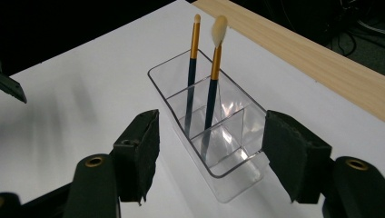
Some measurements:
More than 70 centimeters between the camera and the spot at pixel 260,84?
No
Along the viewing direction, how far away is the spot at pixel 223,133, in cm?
19.4 centimeters
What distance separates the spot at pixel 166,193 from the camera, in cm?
22.8 centimeters
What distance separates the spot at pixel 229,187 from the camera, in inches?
7.0 inches
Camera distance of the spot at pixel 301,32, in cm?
133.5 centimeters
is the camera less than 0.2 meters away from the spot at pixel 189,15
No
